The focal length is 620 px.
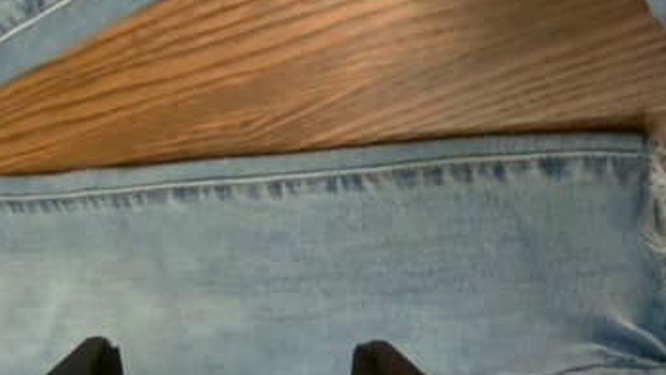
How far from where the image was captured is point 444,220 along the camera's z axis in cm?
28.6

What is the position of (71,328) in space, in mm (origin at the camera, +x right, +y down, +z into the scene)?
(-171, 93, 393)

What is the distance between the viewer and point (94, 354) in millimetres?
83

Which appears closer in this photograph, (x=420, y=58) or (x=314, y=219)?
(x=420, y=58)

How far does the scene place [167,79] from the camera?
28.1 centimetres

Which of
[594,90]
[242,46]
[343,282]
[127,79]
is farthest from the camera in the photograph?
[343,282]

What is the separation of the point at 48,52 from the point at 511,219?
0.753 ft

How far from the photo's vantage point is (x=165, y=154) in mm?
304

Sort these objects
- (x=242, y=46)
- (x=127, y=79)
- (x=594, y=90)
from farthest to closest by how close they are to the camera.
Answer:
1. (x=127, y=79)
2. (x=242, y=46)
3. (x=594, y=90)

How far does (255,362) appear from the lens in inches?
14.37

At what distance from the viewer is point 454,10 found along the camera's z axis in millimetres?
238

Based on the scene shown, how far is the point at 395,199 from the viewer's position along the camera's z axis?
0.286 meters

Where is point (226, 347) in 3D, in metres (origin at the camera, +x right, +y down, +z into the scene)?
(-0.063, 0.093, 0.365)

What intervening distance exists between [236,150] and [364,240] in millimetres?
74

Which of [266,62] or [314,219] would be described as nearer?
[266,62]

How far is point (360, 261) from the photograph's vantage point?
1.012 feet

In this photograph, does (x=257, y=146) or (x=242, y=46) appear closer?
(x=242, y=46)

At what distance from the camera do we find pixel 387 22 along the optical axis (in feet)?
0.805

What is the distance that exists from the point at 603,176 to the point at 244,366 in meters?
0.220

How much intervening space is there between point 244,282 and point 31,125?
0.143 metres

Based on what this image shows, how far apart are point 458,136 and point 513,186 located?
3.1 cm

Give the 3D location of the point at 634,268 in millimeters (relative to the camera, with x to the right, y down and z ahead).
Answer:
(121, 32, 277)

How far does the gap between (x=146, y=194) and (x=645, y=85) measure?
0.228m
